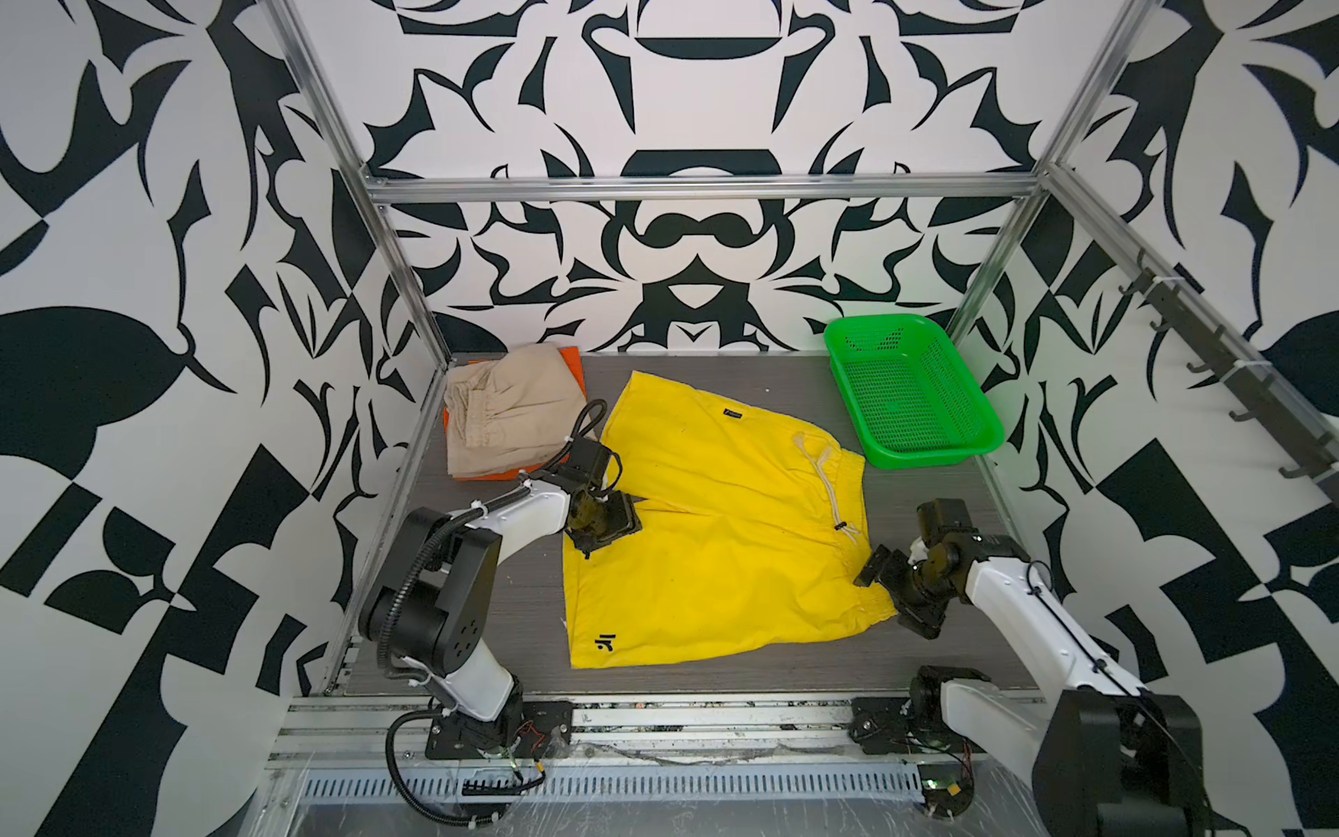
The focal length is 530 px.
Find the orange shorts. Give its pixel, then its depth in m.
(572, 353), 1.242 m
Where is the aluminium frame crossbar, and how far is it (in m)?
(580, 187), 0.971 m
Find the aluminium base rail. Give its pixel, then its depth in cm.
(308, 734), 76.6 cm
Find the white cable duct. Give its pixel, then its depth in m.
(860, 781), 0.716 m
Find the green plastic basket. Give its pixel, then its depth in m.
(909, 396), 1.162 m
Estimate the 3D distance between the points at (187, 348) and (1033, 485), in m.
1.304
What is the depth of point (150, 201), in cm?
57.2
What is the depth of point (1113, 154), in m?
0.822
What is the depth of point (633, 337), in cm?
125.5
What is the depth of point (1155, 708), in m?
0.411
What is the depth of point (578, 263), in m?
1.105
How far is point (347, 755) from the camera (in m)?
0.736
